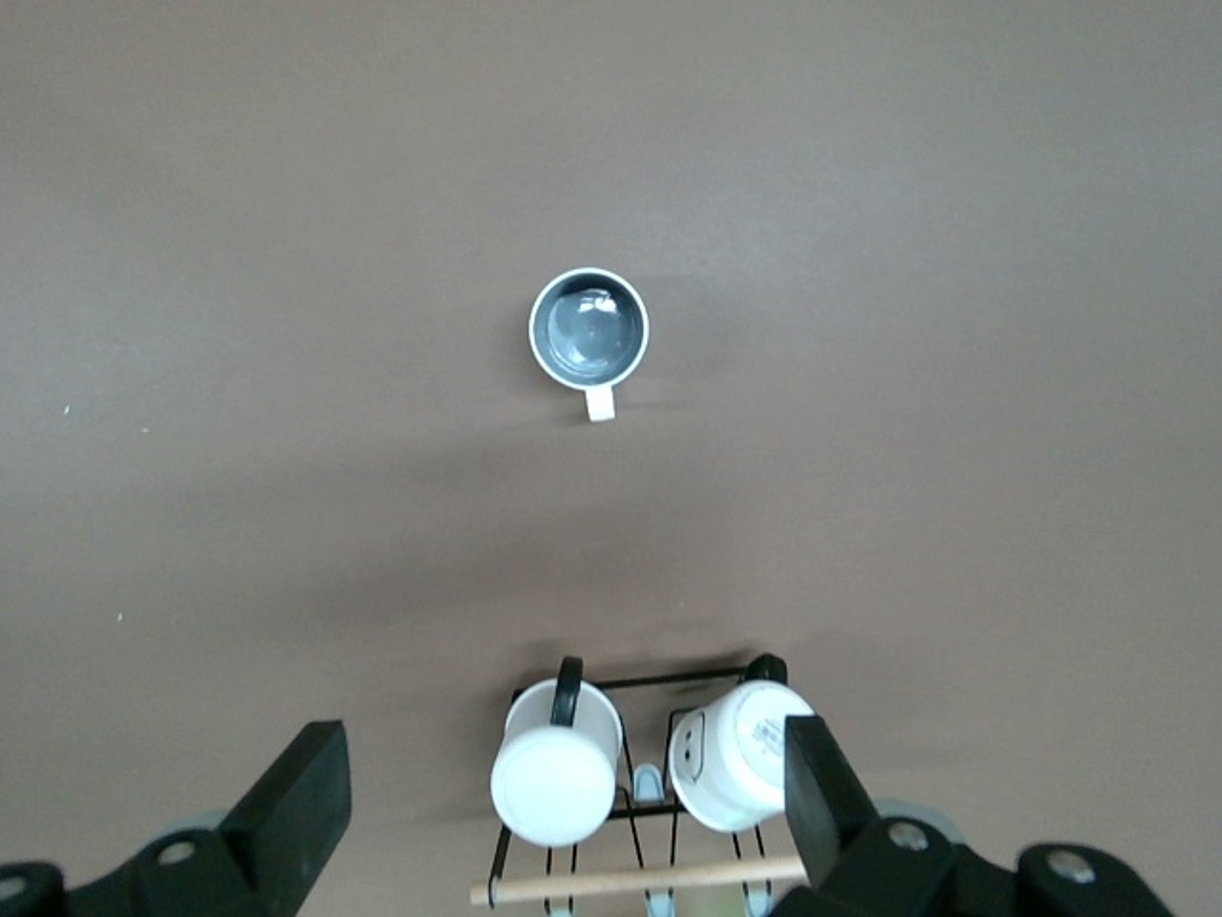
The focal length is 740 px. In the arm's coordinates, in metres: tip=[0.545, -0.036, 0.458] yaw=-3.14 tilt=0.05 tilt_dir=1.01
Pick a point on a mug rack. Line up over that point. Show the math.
Mug rack: at (650, 774)
Going straight down, the gripper lands at: (611, 447)
Error right in the image ≈ 0.027 m
Error up in the image ≈ -0.209 m
Image right, in the arm's axes = (cos(yaw), sin(yaw)) = (cos(-3.14), sin(-3.14)) = (-1.000, -0.002)
Image up, in the arm's axes = (-sin(yaw), cos(yaw)) = (0.002, -1.000)
Move = error right × image right + error up × image up = 0.027 × (-1.000, -0.002) + (-0.209) × (0.002, -1.000) = (-0.027, 0.209) m
Goal = tip + move = (0.545, -0.036) + (-0.027, 0.209) = (0.518, 0.173) m
Distance to move = √((-0.027)² + 0.209²) = 0.211 m
Lined up to begin with (within 0.02 m)? 0.211 ≥ 0.02, so no
